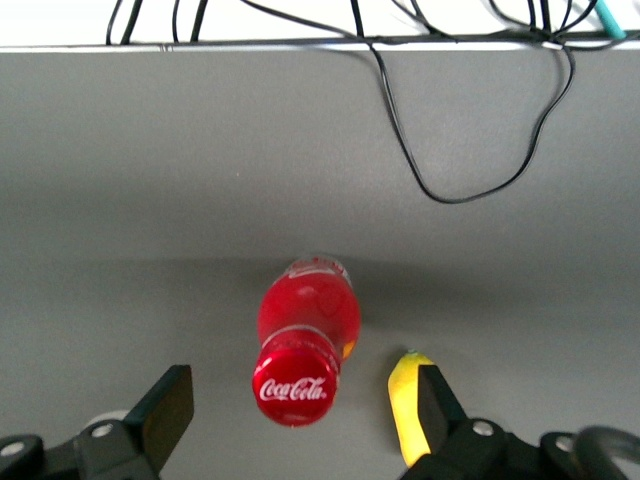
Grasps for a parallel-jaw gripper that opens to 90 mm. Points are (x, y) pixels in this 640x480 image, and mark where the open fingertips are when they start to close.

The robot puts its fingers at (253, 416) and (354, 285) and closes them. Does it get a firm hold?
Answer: Yes

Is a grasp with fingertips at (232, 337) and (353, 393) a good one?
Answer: Yes

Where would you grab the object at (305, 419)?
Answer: [[237, 343], [365, 362]]

